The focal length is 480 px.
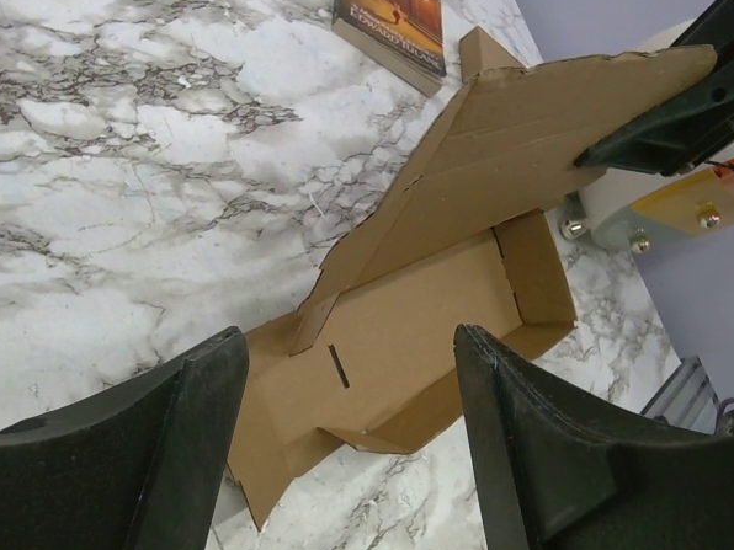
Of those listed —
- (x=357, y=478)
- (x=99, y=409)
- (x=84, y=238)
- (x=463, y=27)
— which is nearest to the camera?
(x=99, y=409)

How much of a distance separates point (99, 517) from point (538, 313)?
39.3 centimetres

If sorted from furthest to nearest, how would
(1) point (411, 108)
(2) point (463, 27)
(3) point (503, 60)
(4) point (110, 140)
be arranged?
(2) point (463, 27)
(3) point (503, 60)
(1) point (411, 108)
(4) point (110, 140)

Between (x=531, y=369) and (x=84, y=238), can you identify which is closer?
(x=531, y=369)

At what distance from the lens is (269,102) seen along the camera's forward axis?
36.3 centimetres

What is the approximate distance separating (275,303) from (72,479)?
0.810 ft

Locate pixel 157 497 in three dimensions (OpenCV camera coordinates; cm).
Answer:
(-3.8, 4.0, 8.6)

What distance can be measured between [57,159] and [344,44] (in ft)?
0.937

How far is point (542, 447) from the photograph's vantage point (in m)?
0.076

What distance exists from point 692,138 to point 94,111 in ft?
1.187

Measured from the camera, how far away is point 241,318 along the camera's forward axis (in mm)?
290

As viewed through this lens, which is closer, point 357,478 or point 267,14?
point 357,478

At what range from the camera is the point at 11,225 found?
0.758 feet

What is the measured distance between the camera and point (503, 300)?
41.9 cm

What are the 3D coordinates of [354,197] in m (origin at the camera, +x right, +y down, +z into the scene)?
(-0.010, -0.062, 0.387)

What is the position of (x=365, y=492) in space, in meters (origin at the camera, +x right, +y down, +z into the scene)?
(-0.001, 0.137, 0.302)

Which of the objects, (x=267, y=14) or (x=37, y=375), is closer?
(x=37, y=375)

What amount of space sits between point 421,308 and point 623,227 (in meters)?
0.347

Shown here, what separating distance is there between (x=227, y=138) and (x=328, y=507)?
245mm

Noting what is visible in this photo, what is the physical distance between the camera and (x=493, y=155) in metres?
0.216

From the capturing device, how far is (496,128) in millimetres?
192

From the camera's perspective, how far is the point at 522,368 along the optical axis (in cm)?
10.4

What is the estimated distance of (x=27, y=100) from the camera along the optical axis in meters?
0.255
